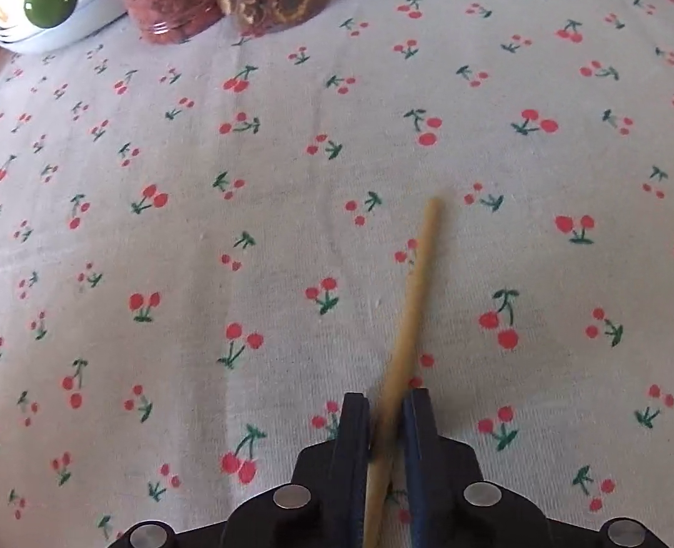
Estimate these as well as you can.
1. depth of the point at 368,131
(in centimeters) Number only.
16.5
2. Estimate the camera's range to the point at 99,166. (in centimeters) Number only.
19.0
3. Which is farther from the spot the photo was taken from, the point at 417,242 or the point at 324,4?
point at 324,4
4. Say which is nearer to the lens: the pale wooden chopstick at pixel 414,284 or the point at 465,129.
pale wooden chopstick at pixel 414,284
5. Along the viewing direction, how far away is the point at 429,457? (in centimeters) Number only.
8.9
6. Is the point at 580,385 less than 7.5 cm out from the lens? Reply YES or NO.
NO
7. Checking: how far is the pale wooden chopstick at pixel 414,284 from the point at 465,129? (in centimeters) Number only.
6.4
